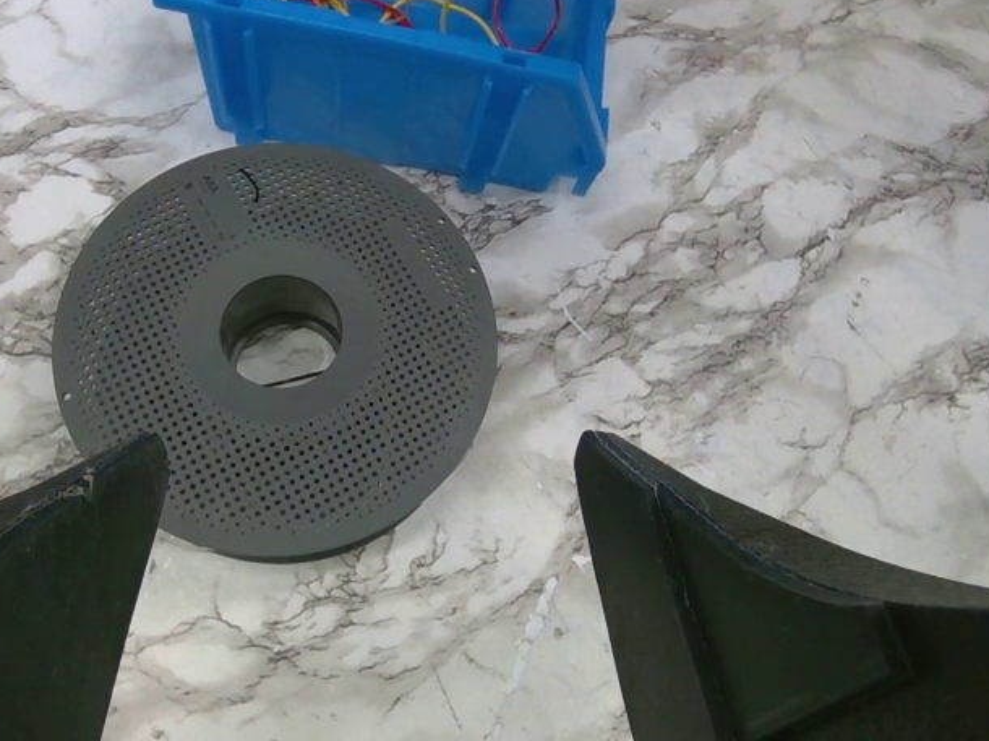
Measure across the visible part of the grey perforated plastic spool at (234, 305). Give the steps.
Real span: about 19.7 cm
Endpoints: (123, 203), (433, 490)
Apparent span = sqrt((433 - 123)^2 + (490 - 203)^2) = 422 px
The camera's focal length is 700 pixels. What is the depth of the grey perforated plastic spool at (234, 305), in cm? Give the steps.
Distance = focal length * real span / apparent span = 700 * 19.7 / 422 = 32.7 cm
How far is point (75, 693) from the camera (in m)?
0.107
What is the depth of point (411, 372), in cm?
32.1
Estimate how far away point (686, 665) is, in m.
0.095
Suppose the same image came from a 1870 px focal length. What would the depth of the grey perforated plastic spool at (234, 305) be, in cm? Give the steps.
Distance = focal length * real span / apparent span = 1870 * 19.7 / 422 = 87.3 cm
